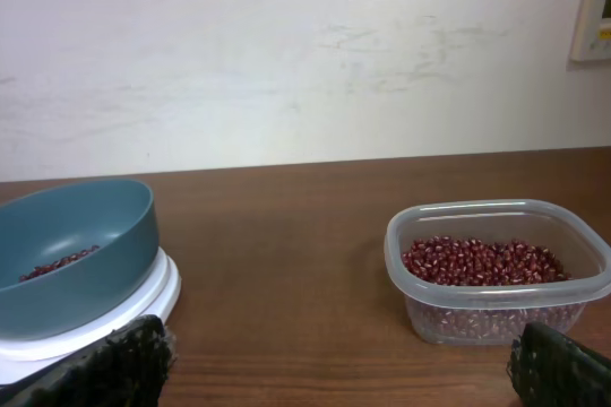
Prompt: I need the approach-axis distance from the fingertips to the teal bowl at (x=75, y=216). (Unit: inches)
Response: roughly 10.0 inches

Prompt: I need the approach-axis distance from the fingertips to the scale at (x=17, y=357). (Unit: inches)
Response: roughly 4.9 inches

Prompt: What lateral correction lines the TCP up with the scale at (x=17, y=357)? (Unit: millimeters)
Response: left 244 millimeters

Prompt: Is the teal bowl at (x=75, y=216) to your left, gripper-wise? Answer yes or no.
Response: yes

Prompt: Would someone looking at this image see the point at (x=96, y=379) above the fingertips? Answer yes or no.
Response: no

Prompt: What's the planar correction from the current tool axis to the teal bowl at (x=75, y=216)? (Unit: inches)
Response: left 10.8 inches; down 3.7 inches

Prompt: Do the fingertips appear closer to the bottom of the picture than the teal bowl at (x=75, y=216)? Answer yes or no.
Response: yes

